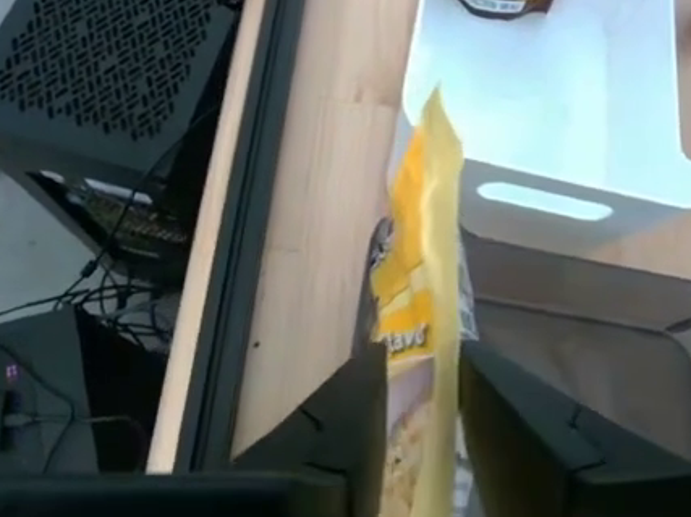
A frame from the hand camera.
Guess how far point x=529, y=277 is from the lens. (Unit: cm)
25.4
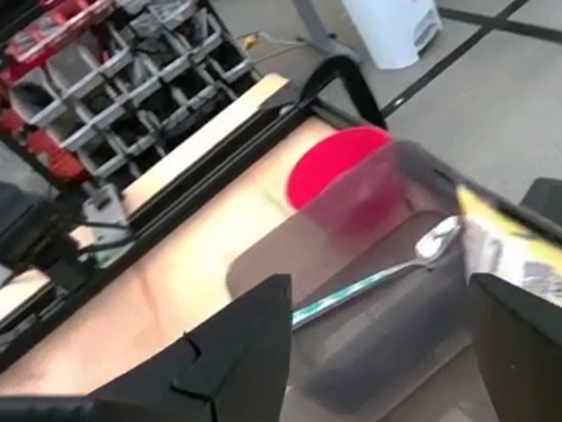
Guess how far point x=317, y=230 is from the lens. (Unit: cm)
44.5
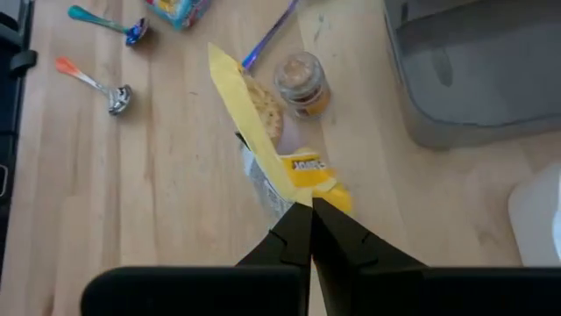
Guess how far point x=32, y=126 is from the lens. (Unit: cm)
39.3
